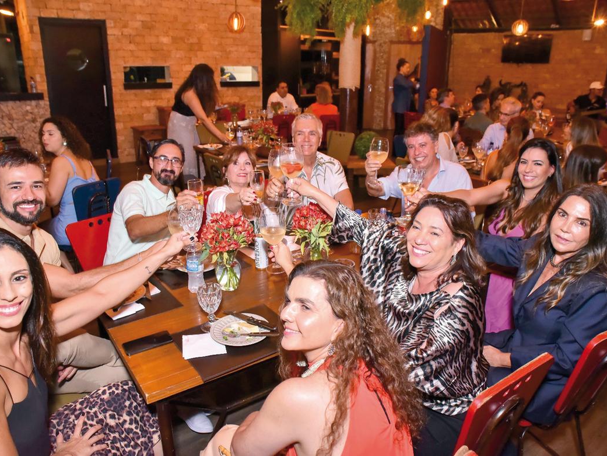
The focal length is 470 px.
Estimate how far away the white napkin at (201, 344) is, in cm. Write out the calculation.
Edges: (181, 349), (225, 346)
Actual span ~ 19.3 cm
Apparent span = sqrt((225 - 181)**2 + (349 - 346)**2) = 44 px
Distance from the camera = focal length * actual span / apparent span = 470 * 19.3 / 44 = 206.2 cm
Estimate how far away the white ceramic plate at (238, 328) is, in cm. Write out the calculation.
Edges: (209, 334), (263, 329)
Actual span ~ 25.0 cm
Apparent span = sqrt((263 - 209)**2 + (334 - 329)**2) = 54 px
Distance from the camera = focal length * actual span / apparent span = 470 * 25.0 / 54 = 217.6 cm
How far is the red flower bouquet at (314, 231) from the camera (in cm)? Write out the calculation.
Edges: (312, 202), (312, 260)
Actual span ~ 32.7 cm
Apparent span = 260 - 202 = 58 px
Distance from the camera = focal length * actual span / apparent span = 470 * 32.7 / 58 = 265.0 cm
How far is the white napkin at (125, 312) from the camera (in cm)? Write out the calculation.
Edges: (108, 316), (143, 304)
Actual span ~ 18.1 cm
Apparent span = sqrt((143 - 108)**2 + (316 - 304)**2) = 37 px
Distance from the camera = focal length * actual span / apparent span = 470 * 18.1 / 37 = 229.9 cm
